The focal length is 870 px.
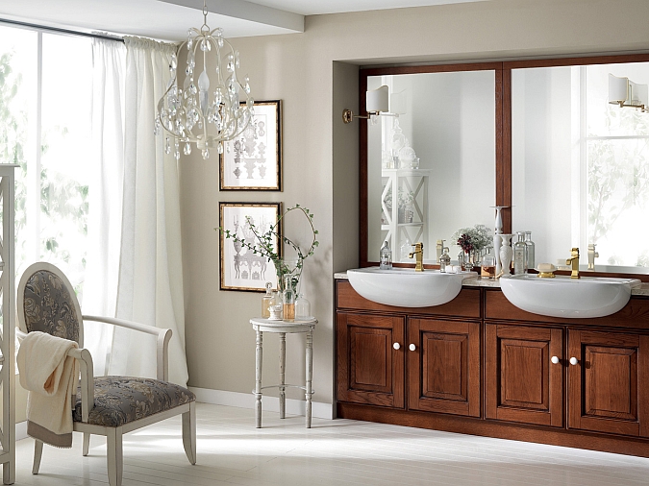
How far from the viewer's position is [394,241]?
18.6ft

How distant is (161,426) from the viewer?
17.4 ft

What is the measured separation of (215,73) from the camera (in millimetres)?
5788

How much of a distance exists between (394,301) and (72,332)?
1821mm

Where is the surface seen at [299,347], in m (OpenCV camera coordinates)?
(-0.16, 0.67, 5.59)

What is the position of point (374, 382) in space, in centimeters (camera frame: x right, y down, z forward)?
(31, 87, 542)

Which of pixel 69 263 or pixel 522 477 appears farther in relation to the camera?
pixel 69 263

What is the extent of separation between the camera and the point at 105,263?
5.37 m

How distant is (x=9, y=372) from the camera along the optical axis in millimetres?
4235

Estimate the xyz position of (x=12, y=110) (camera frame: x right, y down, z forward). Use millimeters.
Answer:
(-1792, -761, 4931)

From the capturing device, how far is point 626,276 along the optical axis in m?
5.05

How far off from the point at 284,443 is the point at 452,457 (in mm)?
951

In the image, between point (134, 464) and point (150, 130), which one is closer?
point (134, 464)

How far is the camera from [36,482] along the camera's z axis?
4214 mm

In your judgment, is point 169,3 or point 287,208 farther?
point 287,208

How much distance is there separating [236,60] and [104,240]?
7.72 ft

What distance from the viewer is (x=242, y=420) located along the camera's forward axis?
546 centimetres

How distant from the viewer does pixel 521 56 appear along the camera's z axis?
521 centimetres

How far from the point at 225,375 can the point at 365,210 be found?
1.46 m

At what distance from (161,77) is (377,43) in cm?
146

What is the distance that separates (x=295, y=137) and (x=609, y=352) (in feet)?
7.45
